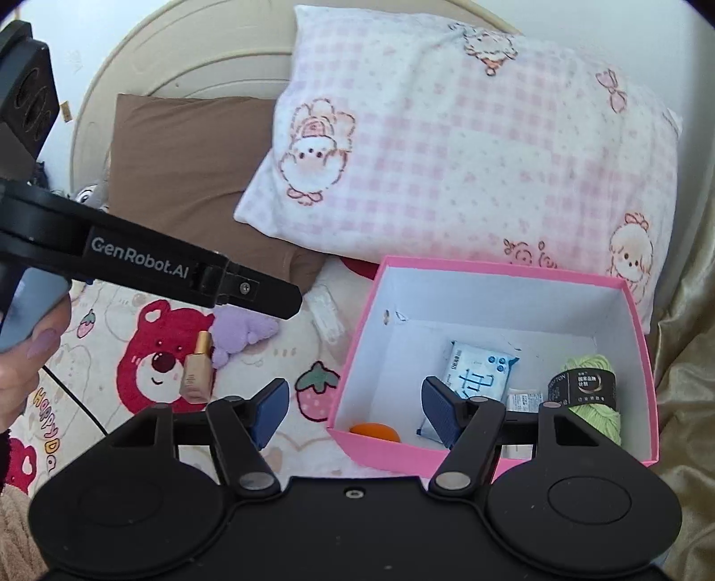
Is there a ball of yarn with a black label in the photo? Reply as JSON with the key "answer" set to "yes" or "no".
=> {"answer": "yes"}
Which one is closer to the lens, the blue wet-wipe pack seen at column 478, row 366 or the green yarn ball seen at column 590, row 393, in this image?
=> Going with the green yarn ball.
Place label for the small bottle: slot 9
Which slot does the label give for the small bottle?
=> Slot 9
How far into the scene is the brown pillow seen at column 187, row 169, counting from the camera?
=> Depth: 518 millimeters.
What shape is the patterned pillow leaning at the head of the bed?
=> It is roughly rectangular.
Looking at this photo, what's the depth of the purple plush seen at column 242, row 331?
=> Approximately 447 millimeters.
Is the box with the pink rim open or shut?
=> The box is open.
